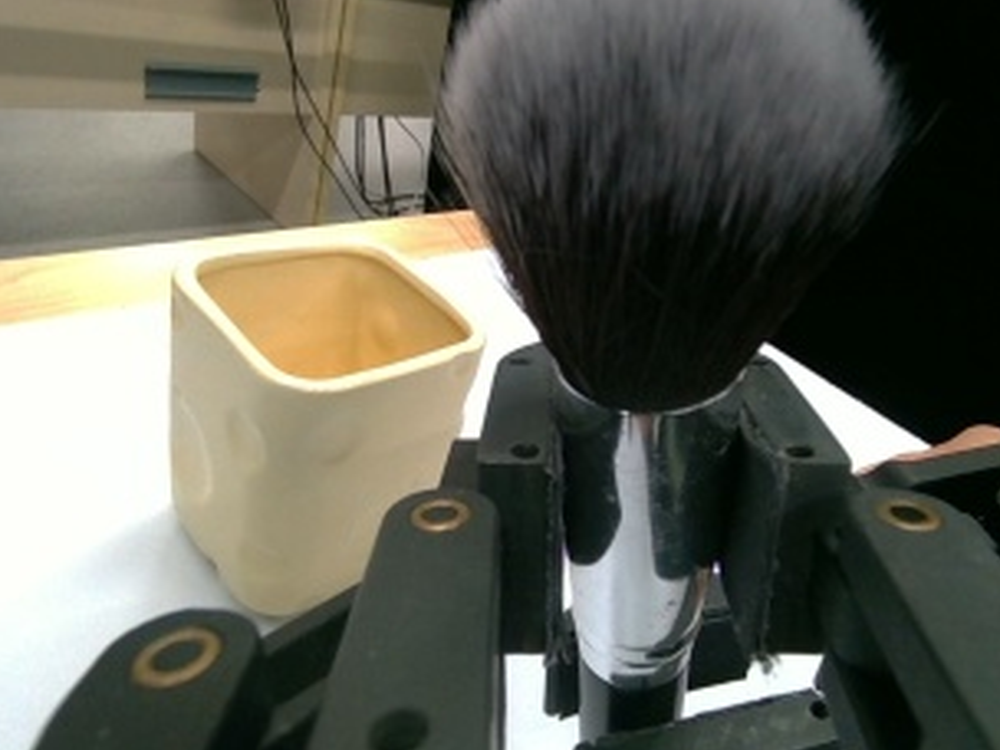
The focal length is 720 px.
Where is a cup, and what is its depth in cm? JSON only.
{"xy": [324, 350], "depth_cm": 28.6}
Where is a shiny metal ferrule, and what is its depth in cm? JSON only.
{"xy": [643, 458], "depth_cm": 8.1}
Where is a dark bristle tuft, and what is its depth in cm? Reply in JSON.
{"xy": [669, 129], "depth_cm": 6.0}
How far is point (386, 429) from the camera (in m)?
0.223
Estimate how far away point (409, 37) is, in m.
1.569
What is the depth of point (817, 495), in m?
0.076
